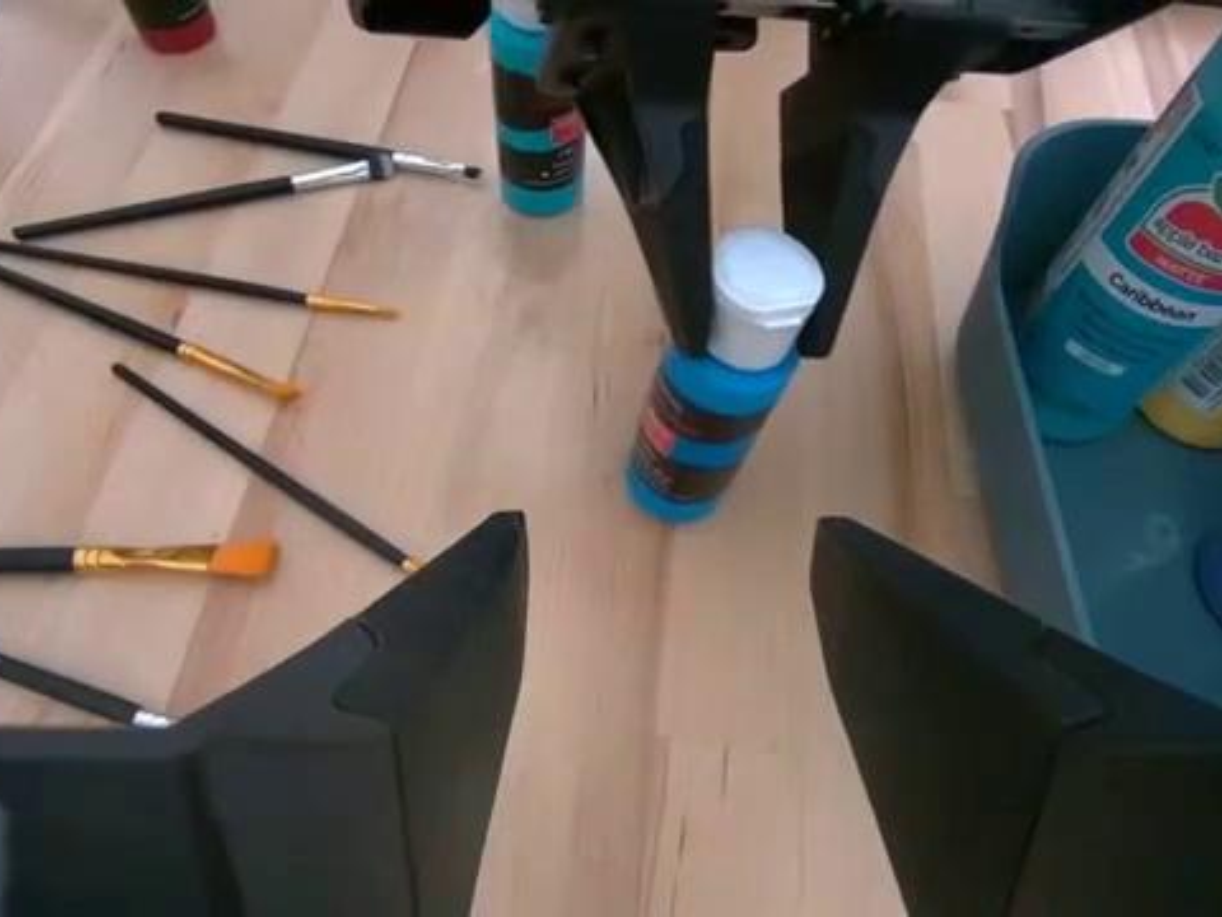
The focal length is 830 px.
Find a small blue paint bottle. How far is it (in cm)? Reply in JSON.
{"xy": [711, 398], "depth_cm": 20.8}
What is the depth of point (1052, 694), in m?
0.06
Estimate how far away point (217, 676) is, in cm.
23.7
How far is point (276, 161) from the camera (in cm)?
33.7
